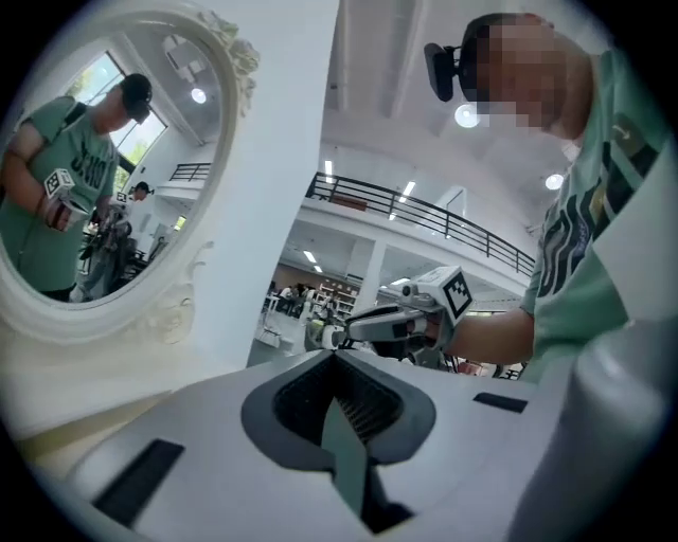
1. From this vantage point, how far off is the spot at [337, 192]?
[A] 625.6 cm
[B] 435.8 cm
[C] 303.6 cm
C
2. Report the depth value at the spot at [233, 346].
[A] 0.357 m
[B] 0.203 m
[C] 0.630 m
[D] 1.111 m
C
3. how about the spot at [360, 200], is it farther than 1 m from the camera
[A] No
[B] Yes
B
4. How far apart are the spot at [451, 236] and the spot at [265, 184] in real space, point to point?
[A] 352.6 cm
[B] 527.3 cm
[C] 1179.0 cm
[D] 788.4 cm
A
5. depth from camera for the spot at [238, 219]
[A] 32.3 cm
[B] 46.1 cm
B
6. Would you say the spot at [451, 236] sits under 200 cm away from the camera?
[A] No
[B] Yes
A
